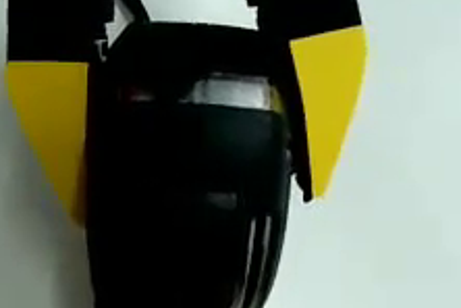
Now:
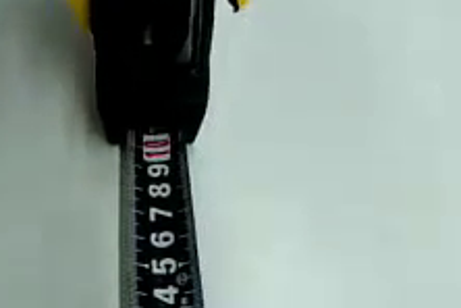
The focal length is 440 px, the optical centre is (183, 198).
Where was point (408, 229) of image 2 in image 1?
out of view
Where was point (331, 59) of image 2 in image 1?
[406, 222]
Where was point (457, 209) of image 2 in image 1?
out of view
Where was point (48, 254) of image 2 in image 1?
out of view
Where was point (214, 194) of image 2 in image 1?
out of view
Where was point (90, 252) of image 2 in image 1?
out of view
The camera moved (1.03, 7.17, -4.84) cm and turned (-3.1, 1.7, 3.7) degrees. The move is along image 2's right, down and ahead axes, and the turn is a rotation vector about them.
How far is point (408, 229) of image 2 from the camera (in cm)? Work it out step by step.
In image 1: out of view, so can't triangulate
Depth ≈ 16.7 cm
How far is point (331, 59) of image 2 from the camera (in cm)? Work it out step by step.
In image 1: (406, 222)
Lens distortion: too large to triangulate
Depth ≈ 22.5 cm
